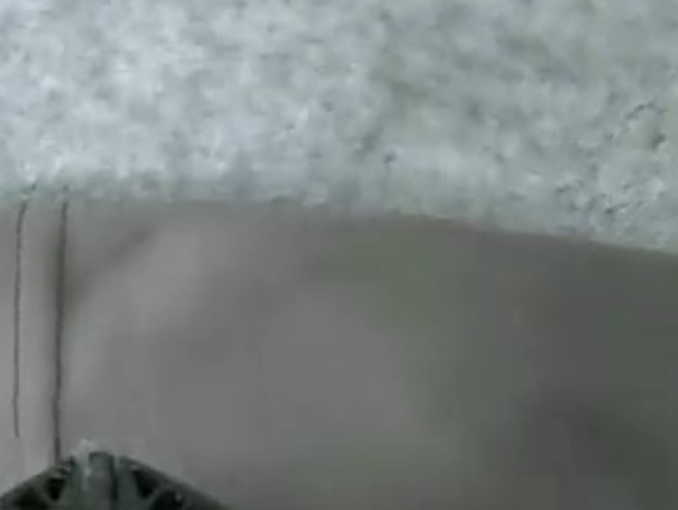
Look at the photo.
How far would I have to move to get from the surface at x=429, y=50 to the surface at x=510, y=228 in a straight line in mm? The segment joining the surface at x=429, y=50 and the surface at x=510, y=228 has a length of 32 millimetres.
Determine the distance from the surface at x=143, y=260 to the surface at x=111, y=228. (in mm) In the real scene, the surface at x=143, y=260 and the surface at x=111, y=228 are separated by 7 millimetres, point to point.
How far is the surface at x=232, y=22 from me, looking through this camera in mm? The surface at x=232, y=22 has a depth from the camera of 160 millimetres.
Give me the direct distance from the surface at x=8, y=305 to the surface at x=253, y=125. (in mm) Straight-line distance, the surface at x=8, y=305 to the surface at x=253, y=125: 48 millimetres.
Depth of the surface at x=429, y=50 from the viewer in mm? In this image, the depth of the surface at x=429, y=50 is roughly 168 millimetres.
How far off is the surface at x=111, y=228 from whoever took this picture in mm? The surface at x=111, y=228 is at a depth of 163 millimetres.
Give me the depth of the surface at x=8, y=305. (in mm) The distance from the camera to the surface at x=8, y=305 is 162 millimetres.
